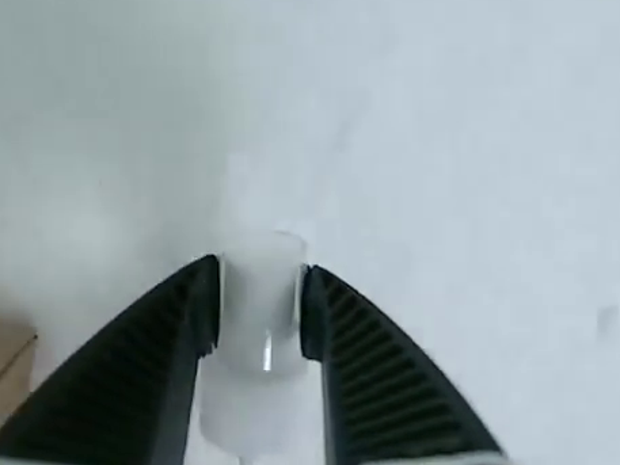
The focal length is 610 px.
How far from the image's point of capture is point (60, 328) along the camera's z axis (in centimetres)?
16.9

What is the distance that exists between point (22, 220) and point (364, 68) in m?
0.099

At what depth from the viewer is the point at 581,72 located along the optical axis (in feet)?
0.534

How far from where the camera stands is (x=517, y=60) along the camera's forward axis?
161mm

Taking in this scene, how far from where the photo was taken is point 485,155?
0.546 ft

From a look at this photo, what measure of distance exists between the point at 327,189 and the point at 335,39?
39mm

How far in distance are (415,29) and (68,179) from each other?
9.8 centimetres

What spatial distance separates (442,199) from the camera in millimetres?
169

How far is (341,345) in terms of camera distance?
11.4cm

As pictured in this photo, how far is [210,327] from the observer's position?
134 mm

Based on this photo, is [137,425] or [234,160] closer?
[137,425]

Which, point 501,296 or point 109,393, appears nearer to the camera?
point 109,393

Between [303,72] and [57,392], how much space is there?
0.099m

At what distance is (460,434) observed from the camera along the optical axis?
93 mm

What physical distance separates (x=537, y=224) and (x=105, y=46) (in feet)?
0.405

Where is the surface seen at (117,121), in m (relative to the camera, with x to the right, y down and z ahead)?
(-0.050, -0.029, 0.157)

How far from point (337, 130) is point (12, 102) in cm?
8.4

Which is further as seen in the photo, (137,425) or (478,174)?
(478,174)

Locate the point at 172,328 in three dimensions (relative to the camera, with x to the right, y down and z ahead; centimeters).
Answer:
(-2.6, 1.8, 11.4)

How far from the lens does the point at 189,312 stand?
12.1cm

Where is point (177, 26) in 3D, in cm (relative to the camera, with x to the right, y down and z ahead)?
(-3.3, -5.2, 15.2)
